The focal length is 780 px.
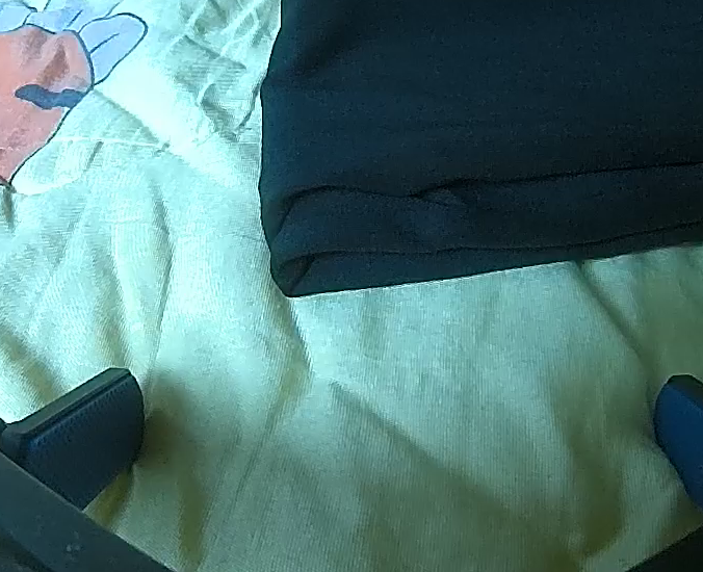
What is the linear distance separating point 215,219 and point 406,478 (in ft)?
0.275

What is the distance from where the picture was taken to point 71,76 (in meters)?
0.244

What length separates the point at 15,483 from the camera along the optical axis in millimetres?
86

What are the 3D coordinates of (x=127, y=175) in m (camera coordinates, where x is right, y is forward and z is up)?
(-0.061, 0.206, 0.029)

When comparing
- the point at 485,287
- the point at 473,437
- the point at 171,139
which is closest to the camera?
the point at 473,437

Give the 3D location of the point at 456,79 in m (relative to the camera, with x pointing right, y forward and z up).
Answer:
(0.026, 0.191, 0.052)

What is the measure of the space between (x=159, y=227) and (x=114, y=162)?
0.033 m

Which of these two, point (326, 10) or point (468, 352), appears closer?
point (468, 352)

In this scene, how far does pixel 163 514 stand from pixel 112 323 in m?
0.050

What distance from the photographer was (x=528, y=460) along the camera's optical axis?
0.143 m

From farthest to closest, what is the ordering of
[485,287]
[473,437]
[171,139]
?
[171,139] → [485,287] → [473,437]

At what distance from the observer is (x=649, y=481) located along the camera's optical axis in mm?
137

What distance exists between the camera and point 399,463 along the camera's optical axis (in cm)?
14.4

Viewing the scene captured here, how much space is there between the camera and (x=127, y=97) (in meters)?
0.232

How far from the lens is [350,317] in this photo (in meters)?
0.168

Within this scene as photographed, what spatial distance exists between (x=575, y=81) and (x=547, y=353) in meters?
0.073

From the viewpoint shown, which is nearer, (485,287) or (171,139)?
(485,287)

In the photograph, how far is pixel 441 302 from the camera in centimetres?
16.9

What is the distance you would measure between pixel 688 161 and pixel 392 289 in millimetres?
79

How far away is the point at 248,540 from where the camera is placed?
0.442 feet

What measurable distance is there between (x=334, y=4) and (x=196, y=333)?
10.8cm

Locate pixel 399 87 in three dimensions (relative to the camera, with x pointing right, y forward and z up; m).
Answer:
(0.012, 0.191, 0.049)

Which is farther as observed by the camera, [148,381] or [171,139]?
[171,139]
